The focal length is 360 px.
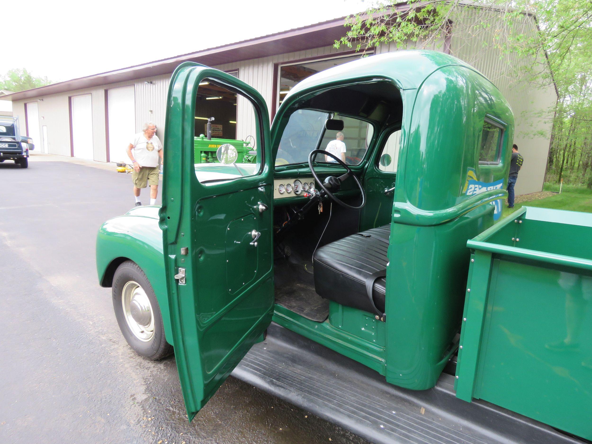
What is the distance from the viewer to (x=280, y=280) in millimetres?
3131

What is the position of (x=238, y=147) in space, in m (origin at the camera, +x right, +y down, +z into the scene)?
(-1.41, -1.84, 8.84)

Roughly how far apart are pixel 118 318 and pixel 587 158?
25607mm

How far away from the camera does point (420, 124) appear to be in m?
1.67

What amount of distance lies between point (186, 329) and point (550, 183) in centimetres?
2432

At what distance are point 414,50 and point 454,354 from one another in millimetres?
1768

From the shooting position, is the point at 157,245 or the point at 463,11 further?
the point at 463,11

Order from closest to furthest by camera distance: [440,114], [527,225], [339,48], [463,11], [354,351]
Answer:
[440,114]
[354,351]
[527,225]
[463,11]
[339,48]

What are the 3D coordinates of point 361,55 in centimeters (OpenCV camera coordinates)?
(149, -379, 815)

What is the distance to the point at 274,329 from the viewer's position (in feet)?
8.54

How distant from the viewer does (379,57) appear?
6.33ft

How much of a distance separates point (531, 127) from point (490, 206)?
46.4 ft

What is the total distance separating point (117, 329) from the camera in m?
3.05

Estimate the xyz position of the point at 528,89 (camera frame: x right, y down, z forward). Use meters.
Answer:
(8.24, -4.69, 12.73)

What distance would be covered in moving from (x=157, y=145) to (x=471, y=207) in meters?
6.90

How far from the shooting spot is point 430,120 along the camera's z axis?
5.40ft

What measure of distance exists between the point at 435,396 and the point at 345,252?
96 cm

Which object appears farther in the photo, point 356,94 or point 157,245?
point 356,94

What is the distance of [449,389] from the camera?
1.88 metres

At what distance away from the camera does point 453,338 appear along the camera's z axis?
219cm

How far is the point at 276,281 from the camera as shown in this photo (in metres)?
3.09

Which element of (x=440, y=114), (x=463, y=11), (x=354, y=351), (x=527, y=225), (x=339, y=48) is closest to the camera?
(x=440, y=114)

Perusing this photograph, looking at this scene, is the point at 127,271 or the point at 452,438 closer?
the point at 452,438
